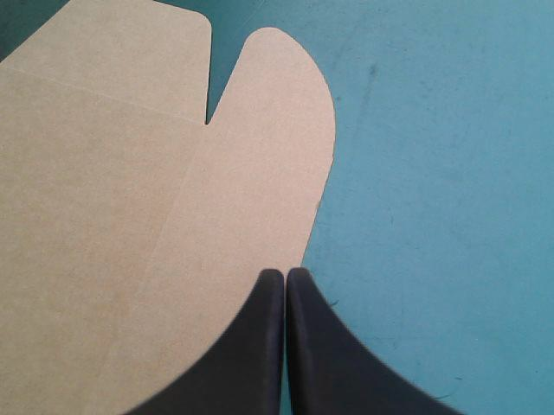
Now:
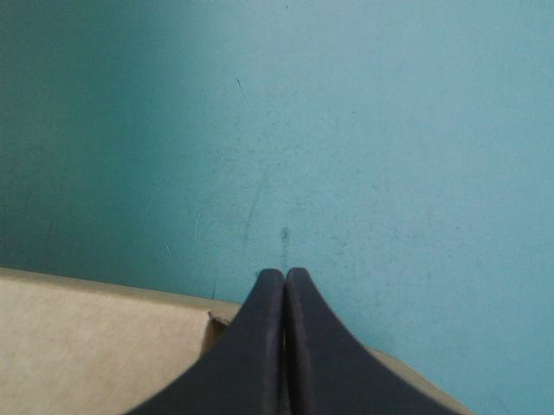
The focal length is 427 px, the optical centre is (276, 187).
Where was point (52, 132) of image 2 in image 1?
out of view
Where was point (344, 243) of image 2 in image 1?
[431, 88]
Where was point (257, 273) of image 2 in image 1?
[339, 98]
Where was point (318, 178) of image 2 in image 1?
[416, 28]
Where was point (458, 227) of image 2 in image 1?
[549, 96]
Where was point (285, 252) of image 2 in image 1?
[370, 85]
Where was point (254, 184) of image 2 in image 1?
[351, 22]
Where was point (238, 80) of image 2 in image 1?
out of view
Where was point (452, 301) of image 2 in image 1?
[531, 158]
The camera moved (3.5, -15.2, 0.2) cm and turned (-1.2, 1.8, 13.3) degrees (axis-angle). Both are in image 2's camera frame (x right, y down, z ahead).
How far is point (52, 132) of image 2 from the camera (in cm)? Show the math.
Same point in image 1: out of view, so can't triangulate
Depth: about 38.3 cm
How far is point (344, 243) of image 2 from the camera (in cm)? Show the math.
Same point in image 1: (431, 88)
Lens distortion: small
With the camera's turn undone = (431, 88) rotated by (1.2, -1.8, -13.3) degrees = (389, 48)
Shift in y = 48 - 243 = -195 px
Pixels from centre = 48 - 187 = -139 px
Depth = (focal length * move down - pixels from centre * move ahead) / shift = (427 * (-15.2) - (-139) * 0.2) / (-195) = (-6490.4 - (-27.8)) / (-195) = -6462.6 / (-195) = 33.1 cm
